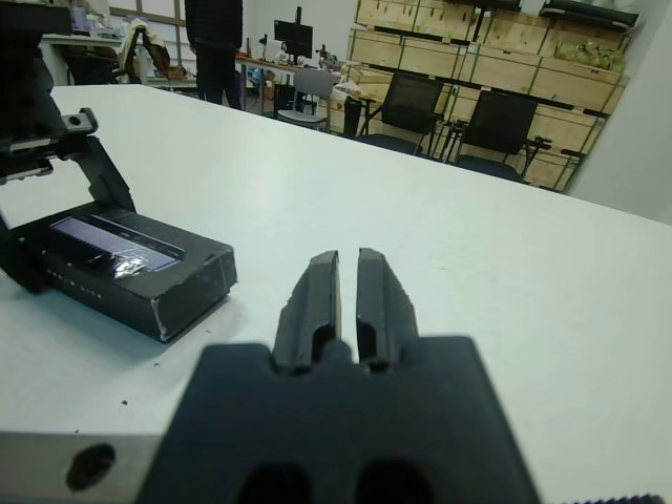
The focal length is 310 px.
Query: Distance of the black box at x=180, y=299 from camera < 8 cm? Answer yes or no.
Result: No.
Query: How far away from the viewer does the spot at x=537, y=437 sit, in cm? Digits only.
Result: 14.8
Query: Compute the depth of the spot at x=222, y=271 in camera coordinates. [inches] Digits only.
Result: 7.1
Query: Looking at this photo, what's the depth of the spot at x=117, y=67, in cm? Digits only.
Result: 248.3
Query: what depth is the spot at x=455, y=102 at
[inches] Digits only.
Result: 106.2
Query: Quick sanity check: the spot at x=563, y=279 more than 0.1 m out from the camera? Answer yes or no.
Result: Yes.
